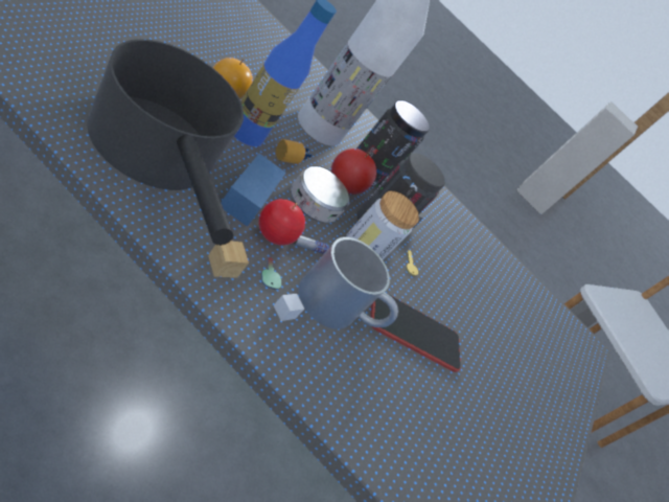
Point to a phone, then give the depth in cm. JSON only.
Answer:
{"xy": [419, 334], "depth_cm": 85.8}

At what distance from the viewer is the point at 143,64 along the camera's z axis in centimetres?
80.0

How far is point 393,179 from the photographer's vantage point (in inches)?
35.36

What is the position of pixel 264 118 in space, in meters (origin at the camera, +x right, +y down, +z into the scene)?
(-0.100, -0.190, 0.890)

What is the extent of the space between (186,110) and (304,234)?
0.24 meters

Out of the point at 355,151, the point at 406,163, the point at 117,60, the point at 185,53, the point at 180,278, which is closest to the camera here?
the point at 180,278

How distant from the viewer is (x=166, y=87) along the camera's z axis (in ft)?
2.75

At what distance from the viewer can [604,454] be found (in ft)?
7.78

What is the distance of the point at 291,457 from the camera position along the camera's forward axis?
5.186 ft

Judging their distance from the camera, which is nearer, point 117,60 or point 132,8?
point 117,60

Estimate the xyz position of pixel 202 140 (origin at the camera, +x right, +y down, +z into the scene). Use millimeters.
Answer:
(-153, -128, 718)

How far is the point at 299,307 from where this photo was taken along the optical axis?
73.7 centimetres

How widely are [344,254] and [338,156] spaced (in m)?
0.22

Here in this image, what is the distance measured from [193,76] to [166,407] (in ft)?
2.98

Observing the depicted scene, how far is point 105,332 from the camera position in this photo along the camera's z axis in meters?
1.51

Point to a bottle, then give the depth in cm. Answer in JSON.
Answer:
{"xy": [282, 75], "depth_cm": 84.2}

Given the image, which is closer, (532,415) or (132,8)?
(532,415)

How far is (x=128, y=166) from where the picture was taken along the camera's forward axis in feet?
2.41

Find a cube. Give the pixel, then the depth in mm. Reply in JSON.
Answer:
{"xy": [289, 306], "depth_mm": 728}

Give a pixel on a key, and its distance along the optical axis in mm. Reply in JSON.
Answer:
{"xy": [271, 276], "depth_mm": 771}

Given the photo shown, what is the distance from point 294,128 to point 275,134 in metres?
0.06
